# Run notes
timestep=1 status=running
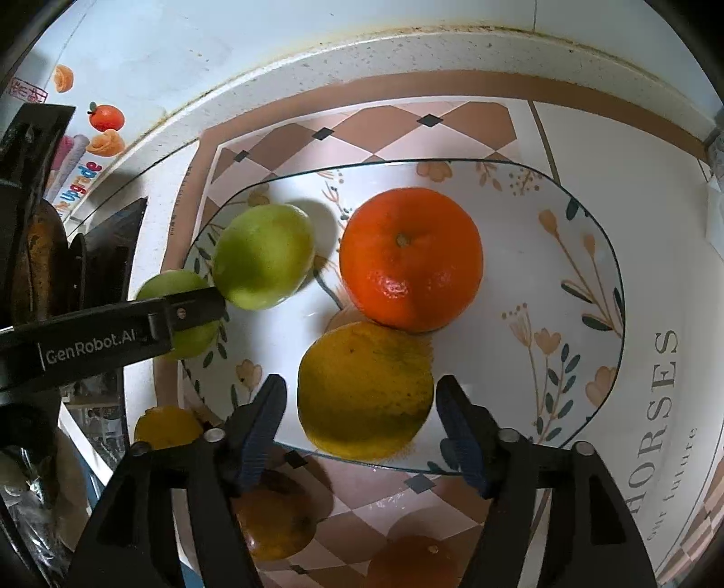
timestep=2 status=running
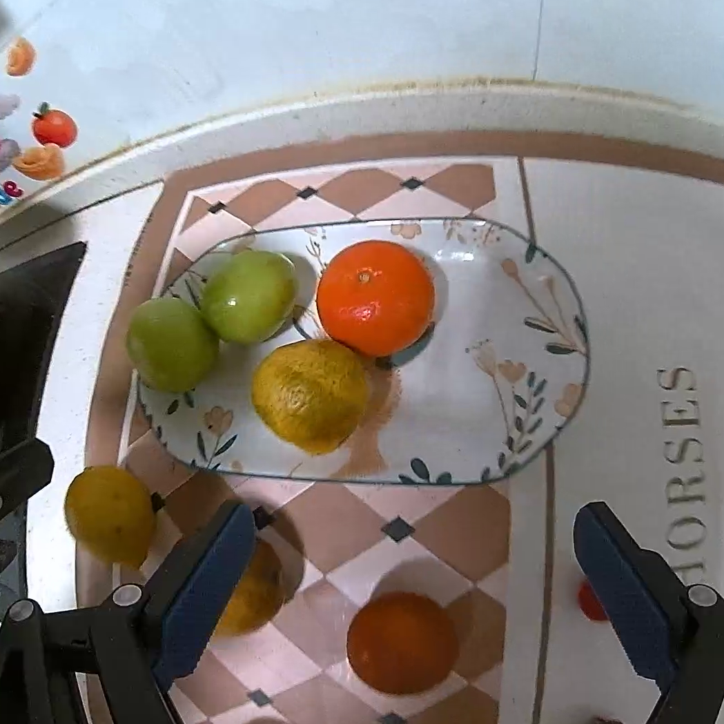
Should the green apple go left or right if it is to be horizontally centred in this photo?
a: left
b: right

b

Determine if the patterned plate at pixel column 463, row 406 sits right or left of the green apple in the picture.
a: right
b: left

a

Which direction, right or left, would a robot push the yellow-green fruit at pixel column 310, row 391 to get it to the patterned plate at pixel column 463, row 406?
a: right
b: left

a

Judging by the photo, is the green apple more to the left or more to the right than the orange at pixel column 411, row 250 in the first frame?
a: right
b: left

b

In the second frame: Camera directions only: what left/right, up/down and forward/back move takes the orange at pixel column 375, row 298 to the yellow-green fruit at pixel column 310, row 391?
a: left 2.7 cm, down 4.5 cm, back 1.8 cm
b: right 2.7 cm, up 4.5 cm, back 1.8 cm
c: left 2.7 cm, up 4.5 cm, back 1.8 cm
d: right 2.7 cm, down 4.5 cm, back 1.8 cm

a

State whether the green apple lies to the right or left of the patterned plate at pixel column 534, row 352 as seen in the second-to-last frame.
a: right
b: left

b

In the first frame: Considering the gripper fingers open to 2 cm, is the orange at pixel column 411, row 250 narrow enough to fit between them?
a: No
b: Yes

a

